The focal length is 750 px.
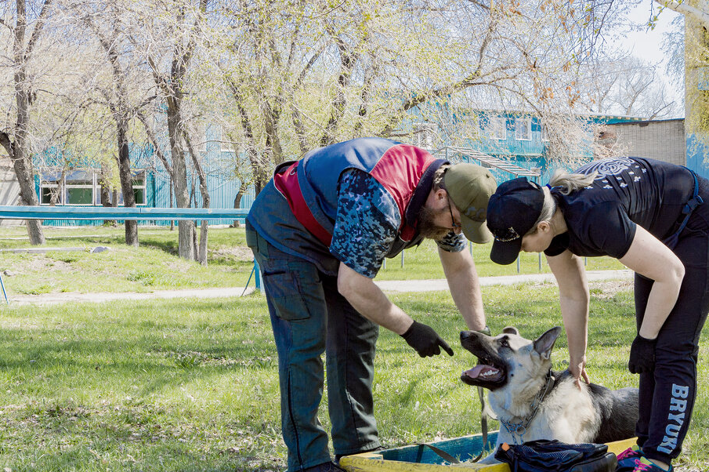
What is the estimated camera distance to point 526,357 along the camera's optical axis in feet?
13.9

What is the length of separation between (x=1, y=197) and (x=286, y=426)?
164 ft

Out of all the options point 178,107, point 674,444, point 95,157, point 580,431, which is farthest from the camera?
point 95,157

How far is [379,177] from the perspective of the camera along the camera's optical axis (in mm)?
3547

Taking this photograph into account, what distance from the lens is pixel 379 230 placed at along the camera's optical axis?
3.47 metres

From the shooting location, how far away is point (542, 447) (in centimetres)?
385

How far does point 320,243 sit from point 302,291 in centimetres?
27

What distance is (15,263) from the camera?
16.4 m

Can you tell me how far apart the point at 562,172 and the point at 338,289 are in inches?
47.7

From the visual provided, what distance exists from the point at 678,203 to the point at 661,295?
1.70 ft

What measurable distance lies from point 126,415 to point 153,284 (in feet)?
34.1

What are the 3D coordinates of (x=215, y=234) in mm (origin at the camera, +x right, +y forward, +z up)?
(-5590, 30308, 76)

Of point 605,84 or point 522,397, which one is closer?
point 522,397

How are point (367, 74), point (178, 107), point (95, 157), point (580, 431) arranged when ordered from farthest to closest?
point (95, 157) → point (178, 107) → point (367, 74) → point (580, 431)

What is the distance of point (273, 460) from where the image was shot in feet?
15.0

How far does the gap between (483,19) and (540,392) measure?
523 inches

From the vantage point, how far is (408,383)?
21.1ft

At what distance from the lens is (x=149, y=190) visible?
1658 inches

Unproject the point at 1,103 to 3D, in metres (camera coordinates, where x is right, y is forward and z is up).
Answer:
(-9.48, 20.58, 3.54)

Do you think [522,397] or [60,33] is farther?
[60,33]

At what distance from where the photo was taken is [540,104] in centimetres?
1757

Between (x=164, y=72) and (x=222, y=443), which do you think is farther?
(x=164, y=72)

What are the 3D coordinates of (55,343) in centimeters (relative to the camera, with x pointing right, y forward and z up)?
(-334, 849, -120)
